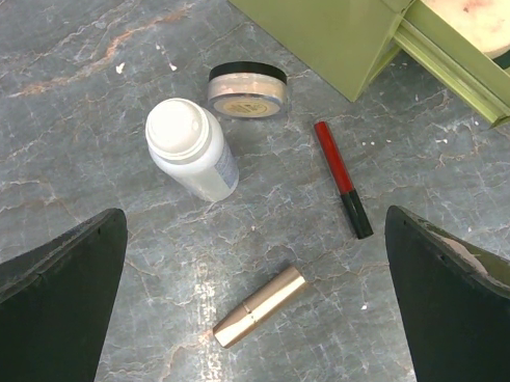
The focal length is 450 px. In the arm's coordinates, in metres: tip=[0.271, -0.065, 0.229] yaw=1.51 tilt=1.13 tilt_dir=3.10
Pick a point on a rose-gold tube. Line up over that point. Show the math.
Rose-gold tube: at (261, 306)
Spot straight below the gripper: (267, 252)
Gap right in the picture: about -0.006 m
Gap up in the picture: about -0.040 m
Picture right, in the arm's axes = (cos(yaw), sin(yaw)) = (cos(1.51), sin(1.51)) = (0.061, 0.998)
Picture up, in the arm's axes = (-sin(yaw), cos(yaw)) = (-0.998, 0.061)
Move = gap right * picture right + gap up * picture up = -0.006 * (0.061, 0.998) + (-0.040) * (-0.998, 0.061) = (0.040, -0.008) m
New position = tip + move = (0.271, -0.065) + (0.040, -0.008) = (0.311, -0.073) m
Distance to move = sqrt(0.040^2 + (-0.008)^2) = 0.041 m
Lined up to begin with (within 0.02 m)? 0.041 >= 0.02, so no
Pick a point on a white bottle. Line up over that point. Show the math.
White bottle: at (190, 148)
Spot straight below the gripper: (267, 252)
Gap right in the picture: about -0.036 m
Gap up in the picture: about 0.046 m
Picture right, in the arm's axes = (cos(yaw), sin(yaw)) = (cos(1.51), sin(1.51)) = (0.061, 0.998)
Picture up, in the arm's axes = (-sin(yaw), cos(yaw)) = (-0.998, 0.061)
Move = gap right * picture right + gap up * picture up = -0.036 * (0.061, 0.998) + 0.046 * (-0.998, 0.061) = (-0.048, -0.033) m
New position = tip + move = (0.271, -0.065) + (-0.048, -0.033) = (0.223, -0.098) m
Distance to move = sqrt((-0.048)^2 + (-0.033)^2) = 0.058 m
Lined up to begin with (within 0.02 m)? 0.058 >= 0.02, so no
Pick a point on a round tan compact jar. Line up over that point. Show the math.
Round tan compact jar: at (247, 88)
Spot straight below the gripper: (267, 252)
Gap right in the picture: about -0.011 m
Gap up in the picture: about 0.114 m
Picture right, in the arm's axes = (cos(yaw), sin(yaw)) = (cos(1.51), sin(1.51)) = (0.061, 0.998)
Picture up, in the arm's axes = (-sin(yaw), cos(yaw)) = (-0.998, 0.061)
Move = gap right * picture right + gap up * picture up = -0.011 * (0.061, 0.998) + 0.114 * (-0.998, 0.061) = (-0.114, -0.004) m
New position = tip + move = (0.271, -0.065) + (-0.114, -0.004) = (0.157, -0.069) m
Distance to move = sqrt((-0.114)^2 + (-0.004)^2) = 0.114 m
Lined up to begin with (within 0.02 m)? 0.114 >= 0.02, so no
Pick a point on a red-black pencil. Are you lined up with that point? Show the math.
Red-black pencil: at (343, 180)
Spot straight below the gripper: (267, 252)
Gap right in the picture: about 0.062 m
Gap up in the picture: about 0.056 m
Picture right, in the arm's axes = (cos(yaw), sin(yaw)) = (cos(1.51), sin(1.51)) = (0.061, 0.998)
Picture up, in the arm's axes = (-sin(yaw), cos(yaw)) = (-0.998, 0.061)
Move = gap right * picture right + gap up * picture up = 0.062 * (0.061, 0.998) + 0.056 * (-0.998, 0.061) = (-0.052, 0.065) m
New position = tip + move = (0.271, -0.065) + (-0.052, 0.065) = (0.219, 0.000) m
Distance to move = sqrt((-0.052)^2 + 0.065^2) = 0.083 m
Lined up (within 0.02 m)? 0.083 >= 0.02, so no
